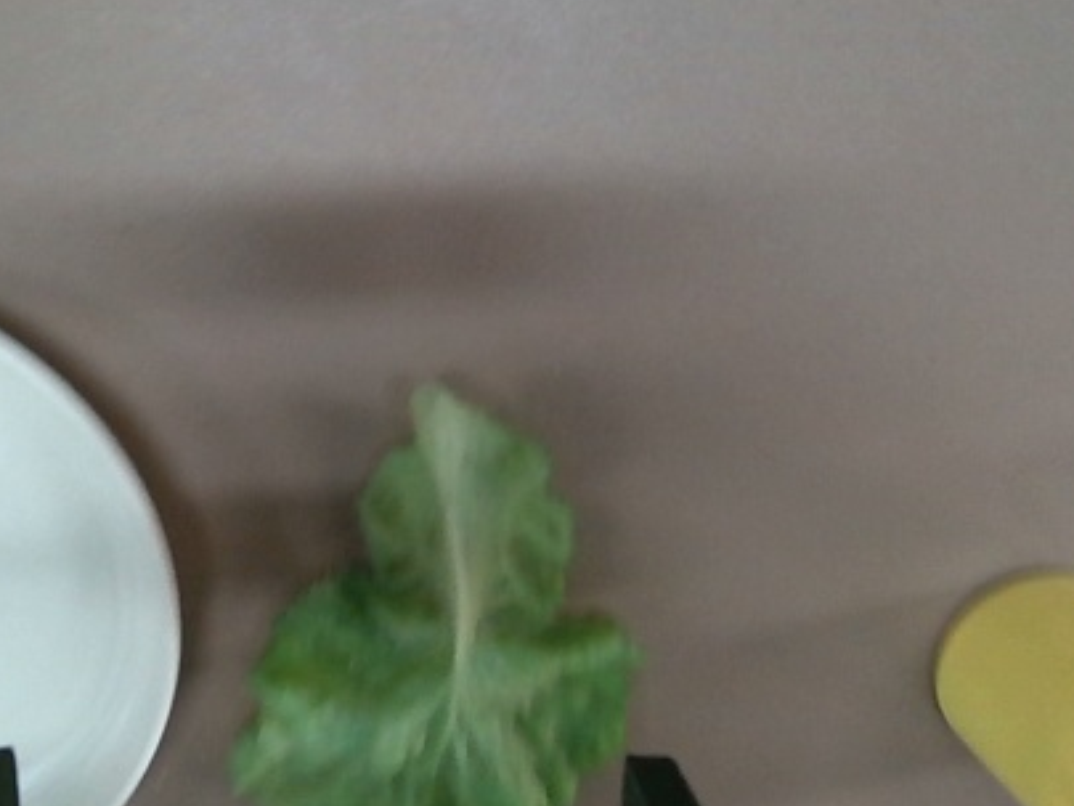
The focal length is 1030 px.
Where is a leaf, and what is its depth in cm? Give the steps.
Pixel: (436, 706)
Edge pixels: (317, 586), (602, 760)
Size in pixels = √((602 − 317)² + (760 − 586)²) = 334 px
True size ≈ 10.4 cm
Distance from the camera = focal length × true size / size in pixels = 1030 × 10.4 / 334 = 32.1 cm
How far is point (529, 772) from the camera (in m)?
0.31
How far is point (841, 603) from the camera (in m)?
0.31
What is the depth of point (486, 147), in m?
0.28
